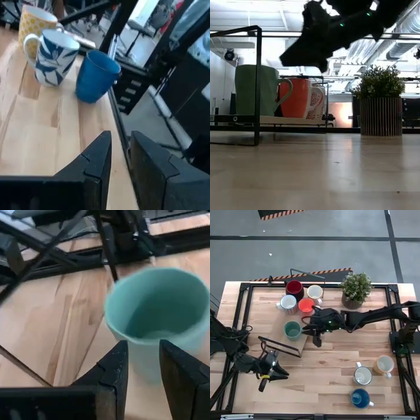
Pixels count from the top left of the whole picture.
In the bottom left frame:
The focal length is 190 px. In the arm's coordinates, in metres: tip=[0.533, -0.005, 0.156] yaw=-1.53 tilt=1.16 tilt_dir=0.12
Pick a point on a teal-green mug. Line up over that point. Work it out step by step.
Teal-green mug: pixel (162, 321)
Going straight down, the gripper lands at: (157, 413)
Gap right in the picture ≈ 0.016 m
Gap up in the picture ≈ 0.084 m
Picture right, in the arm's axes = (cos(yaw), sin(yaw)) = (cos(-1.53), sin(-1.53)) = (0.041, -0.999)
Picture up, in the arm's axes = (-sin(yaw), cos(yaw)) = (0.999, 0.041)
Move = gap right × picture right + gap up × picture up = 0.016 × (0.041, -0.999) + 0.084 × (0.999, 0.041) = (0.085, -0.013) m
New position = tip + move = (0.533, -0.005) + (0.085, -0.013) = (0.618, -0.018) m
Distance to move = √(0.085² + (-0.013)²) = 0.086 m
Lined up to begin with (within 0.02 m)? 0.086 ≥ 0.02, so no
